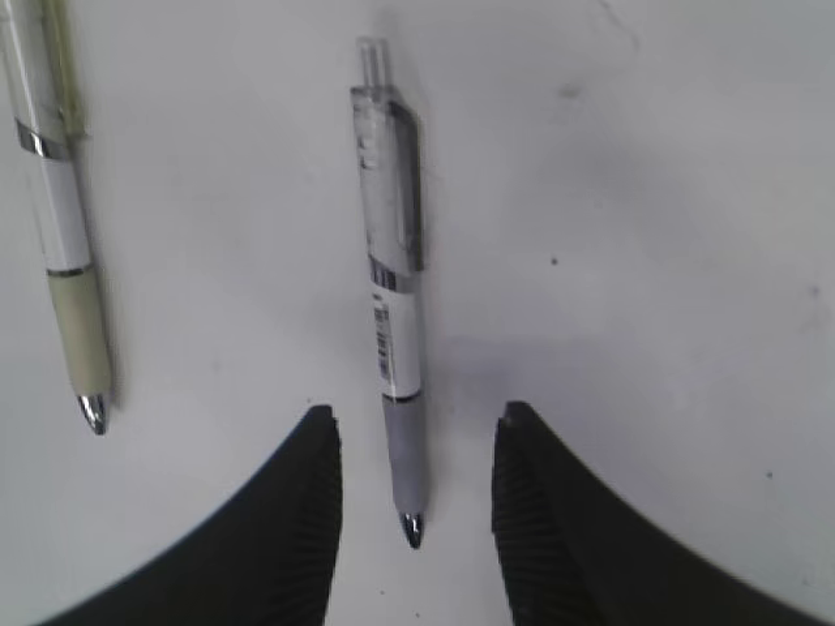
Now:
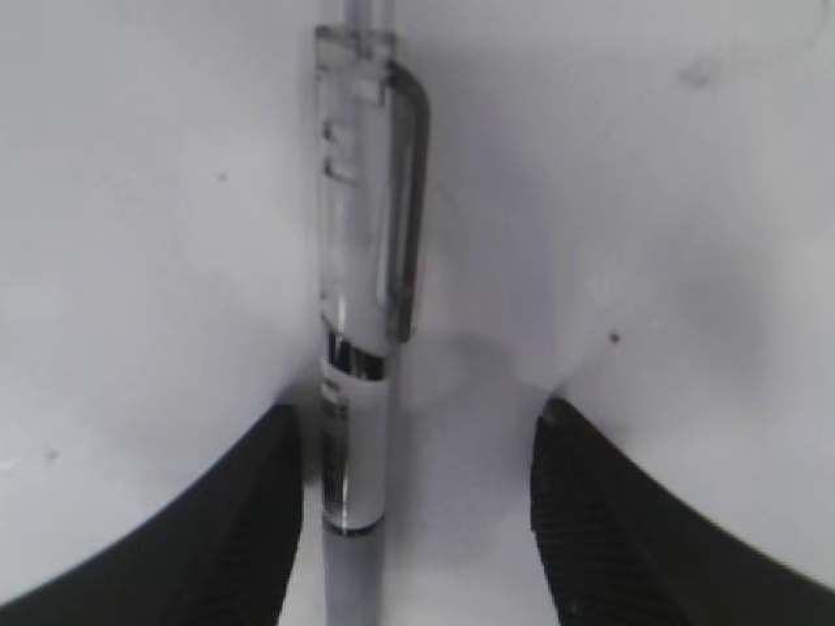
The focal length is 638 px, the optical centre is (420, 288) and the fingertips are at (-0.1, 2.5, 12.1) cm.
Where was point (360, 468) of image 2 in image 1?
[399, 354]
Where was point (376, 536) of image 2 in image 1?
[416, 407]
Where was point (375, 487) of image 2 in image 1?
[410, 368]
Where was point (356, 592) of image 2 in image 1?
[409, 447]
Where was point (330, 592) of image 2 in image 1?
[391, 450]
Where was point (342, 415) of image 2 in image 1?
[385, 317]
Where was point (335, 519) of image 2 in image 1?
[388, 391]
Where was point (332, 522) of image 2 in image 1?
[386, 394]
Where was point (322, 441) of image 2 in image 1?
[376, 339]
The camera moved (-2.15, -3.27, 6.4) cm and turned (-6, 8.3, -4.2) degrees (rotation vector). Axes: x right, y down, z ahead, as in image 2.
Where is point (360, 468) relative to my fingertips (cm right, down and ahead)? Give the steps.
Same point in image 1: (399, 354)
Lens distortion: small
Without the rotation = (399, 354) rotated by (6, -8.3, 4.2) degrees = (303, 282)
Parallax in y = 282 - 468 = -186 px
Pixels from centre = 282 - 288 = -6 px
Depth = (focal length × move down - pixels from centre × move ahead) / parallax = (638 × (-3.27) - (-6) × 6.4) / (-186) = (-2086.26 - (-38.4)) / (-186) = -2047.86 / (-186) = 11.0 cm
Right of the camera = (x - centre x) × depth / focal length = (360 - 420) × 11.0 / 638 = -1.0 cm
Down from the camera = (y - centre y) × depth / focal length = (468 - 288) × 11.0 / 638 = 3.1 cm
Offset = (right, down, depth) - fingertips = (-1.0, 3.1, 11.0) - (-0.1, 2.5, 12.1) = (-0.9, 0.6, -1.1) cm
Between the fingers? yes
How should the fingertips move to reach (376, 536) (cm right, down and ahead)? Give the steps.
Same point in image 1: (416, 407)
Lens distortion: small
Without the rotation = (416, 407) rotated by (6, -8.3, 4.2) degrees = (317, 336)
Parallax in y = 336 - 536 = -200 px
Pixels from centre = 336 - 288 = 48 px
Depth = (focal length × move down - pixels from centre × move ahead) / parallax = (638 × (-3.27) - 48 × 6.4) / (-200) = (-2086.26 - 307.2) / (-200) = -2393.46 / (-200) = 12.0 cm
Right of the camera = (x - centre x) × depth / focal length = (376 - 420) × 12.0 / 638 = -0.8 cm
Down from the camera = (y - centre y) × depth / focal length = (536 - 288) × 12.0 / 638 = 4.7 cm
Offset = (right, down, depth) - fingertips = (-0.8, 4.7, 12.0) - (-0.1, 2.5, 12.1) = (-0.7, 2.2, -0.1) cm
Between the fingers? no
